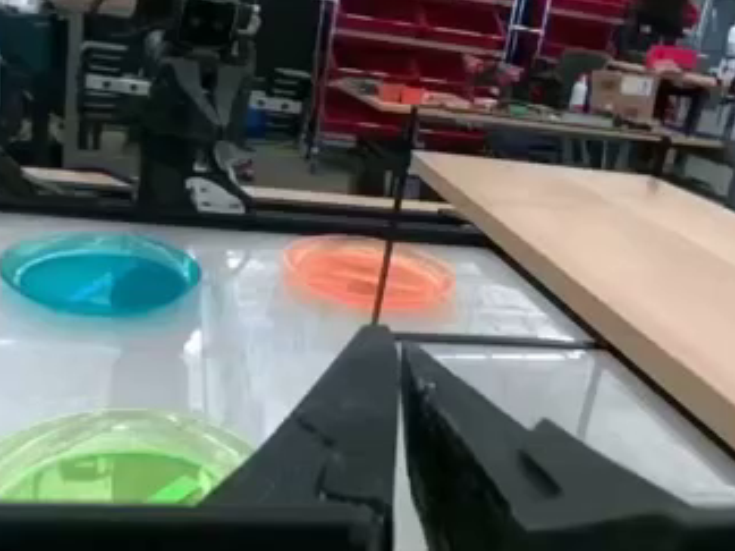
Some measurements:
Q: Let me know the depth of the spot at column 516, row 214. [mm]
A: 388 millimetres.
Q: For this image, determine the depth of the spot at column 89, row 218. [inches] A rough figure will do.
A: 27 inches.
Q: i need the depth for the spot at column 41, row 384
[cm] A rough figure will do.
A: 42 centimetres.
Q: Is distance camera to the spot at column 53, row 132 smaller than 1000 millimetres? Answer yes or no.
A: No.
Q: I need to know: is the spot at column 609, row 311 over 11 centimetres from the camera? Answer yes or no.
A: Yes.
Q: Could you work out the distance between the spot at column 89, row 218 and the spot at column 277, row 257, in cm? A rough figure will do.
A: 19 centimetres.
